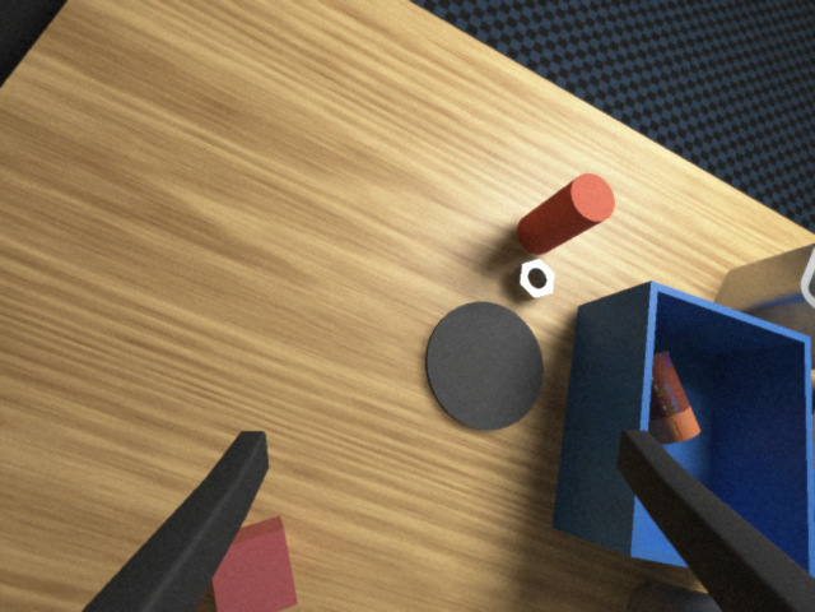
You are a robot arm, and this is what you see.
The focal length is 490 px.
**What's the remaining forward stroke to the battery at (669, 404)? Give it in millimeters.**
175 millimeters

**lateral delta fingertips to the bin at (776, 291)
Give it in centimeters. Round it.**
right 26 centimeters

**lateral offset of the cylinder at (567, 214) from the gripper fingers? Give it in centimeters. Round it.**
right 9 centimeters

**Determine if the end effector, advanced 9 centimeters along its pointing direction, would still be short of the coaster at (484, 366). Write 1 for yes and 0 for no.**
1

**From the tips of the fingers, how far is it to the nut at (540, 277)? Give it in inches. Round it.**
9 inches

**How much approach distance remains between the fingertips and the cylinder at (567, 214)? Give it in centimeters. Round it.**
19 centimeters

